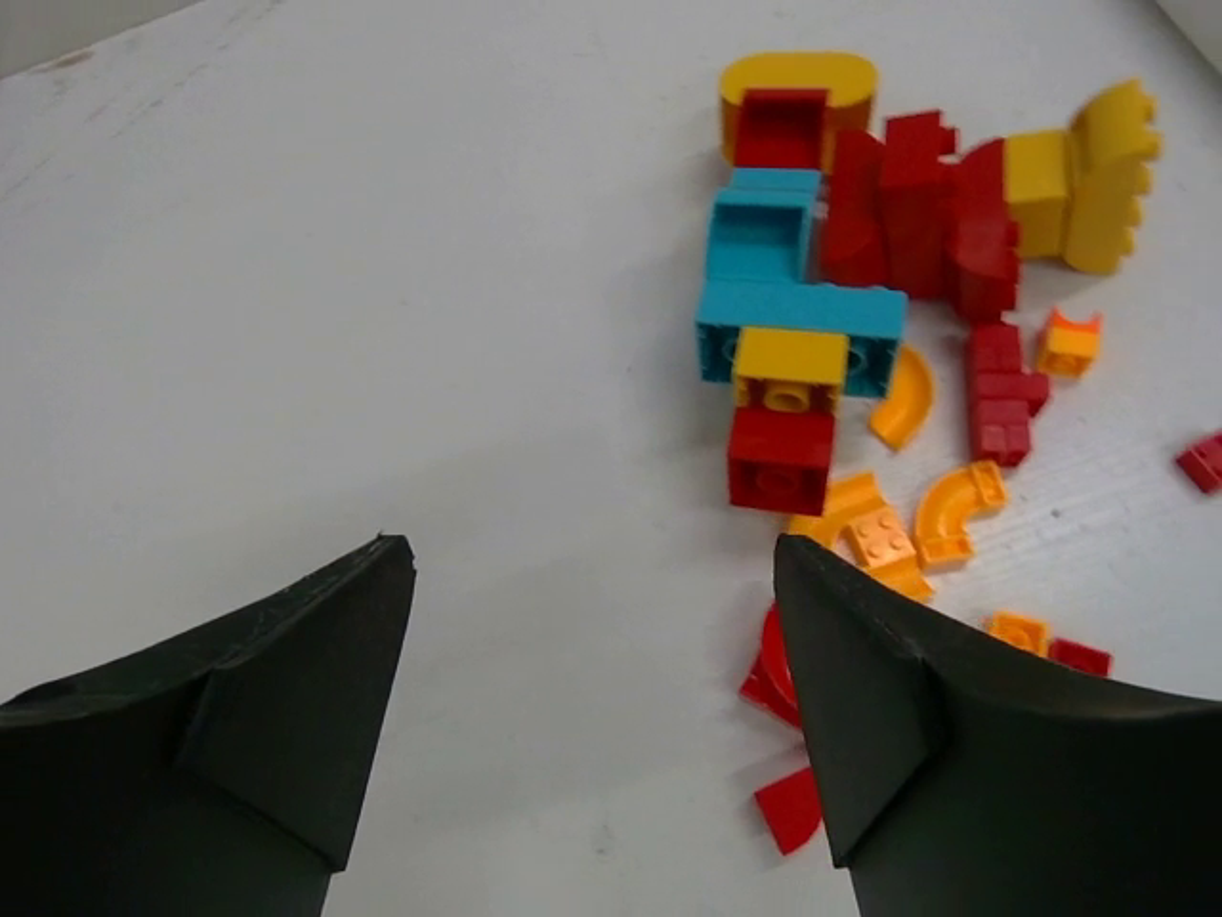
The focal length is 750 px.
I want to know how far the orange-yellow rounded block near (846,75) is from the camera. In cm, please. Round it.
29 cm
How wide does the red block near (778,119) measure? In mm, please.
30 mm
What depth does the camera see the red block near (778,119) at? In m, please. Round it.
0.27 m
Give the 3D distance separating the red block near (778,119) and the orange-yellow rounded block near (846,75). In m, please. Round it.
0.05 m
